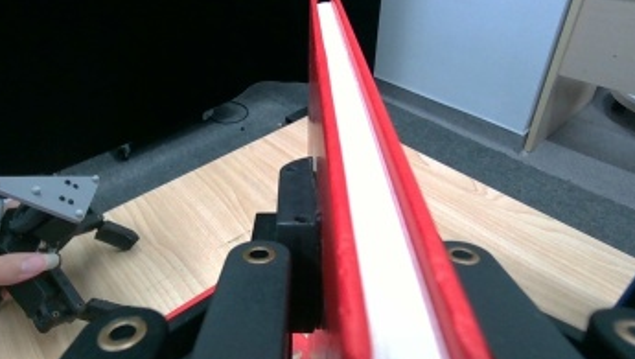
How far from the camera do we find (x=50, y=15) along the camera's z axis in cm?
108.8

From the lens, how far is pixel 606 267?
1.338 feet

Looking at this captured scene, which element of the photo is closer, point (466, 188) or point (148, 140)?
point (466, 188)

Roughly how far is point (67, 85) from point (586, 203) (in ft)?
5.633

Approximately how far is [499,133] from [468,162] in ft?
0.668

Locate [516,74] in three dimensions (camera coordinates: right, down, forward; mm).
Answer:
(709, -376, 1440)

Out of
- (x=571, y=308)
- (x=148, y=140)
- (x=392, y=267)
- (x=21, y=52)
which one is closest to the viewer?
(x=392, y=267)

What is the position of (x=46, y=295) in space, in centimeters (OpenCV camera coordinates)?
(-22.2, 9.5, 31.9)

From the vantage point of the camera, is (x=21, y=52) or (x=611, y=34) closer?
(x=21, y=52)

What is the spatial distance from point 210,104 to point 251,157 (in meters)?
1.201

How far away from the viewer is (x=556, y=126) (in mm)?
1644

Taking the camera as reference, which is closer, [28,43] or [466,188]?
[466,188]

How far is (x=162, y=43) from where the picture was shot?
1373 mm

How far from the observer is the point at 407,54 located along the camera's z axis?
1743 mm

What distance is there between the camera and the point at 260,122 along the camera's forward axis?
1805mm

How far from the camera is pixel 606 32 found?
1203mm

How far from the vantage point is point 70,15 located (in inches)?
44.23

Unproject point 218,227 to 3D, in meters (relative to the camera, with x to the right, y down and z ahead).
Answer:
(-0.116, 0.055, 0.462)

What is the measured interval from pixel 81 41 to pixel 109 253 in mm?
1033

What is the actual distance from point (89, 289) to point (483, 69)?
4.965 ft

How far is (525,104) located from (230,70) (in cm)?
114.8

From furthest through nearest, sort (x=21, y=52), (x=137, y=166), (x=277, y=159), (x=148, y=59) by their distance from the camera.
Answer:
(x=137, y=166) > (x=148, y=59) > (x=21, y=52) > (x=277, y=159)

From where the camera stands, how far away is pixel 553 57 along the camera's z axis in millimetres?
1325
